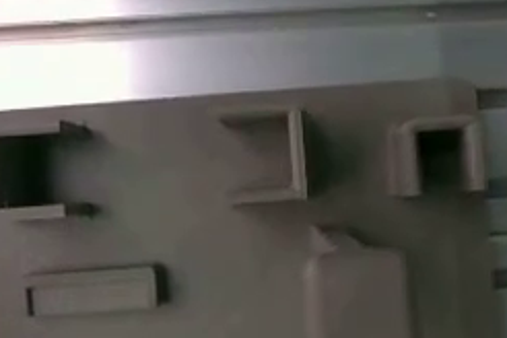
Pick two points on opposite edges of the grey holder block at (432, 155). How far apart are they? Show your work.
Real size ~ 3.7 cm
Endpoints: (390, 159), (483, 152)
Apparent size = sqrt((483 - 390)**2 + (159 - 152)**2) = 93 px
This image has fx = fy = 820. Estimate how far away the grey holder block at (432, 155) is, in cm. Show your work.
Distance from the camera = focal length * real size / apparent size = 820 * 3.7 / 93 = 32.6 cm
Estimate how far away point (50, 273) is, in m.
0.34
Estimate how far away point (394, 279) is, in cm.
21.4
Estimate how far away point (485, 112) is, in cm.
36.2
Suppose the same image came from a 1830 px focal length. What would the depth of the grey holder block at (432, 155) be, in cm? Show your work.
Distance from the camera = focal length * real size / apparent size = 1830 * 3.7 / 93 = 72.8 cm
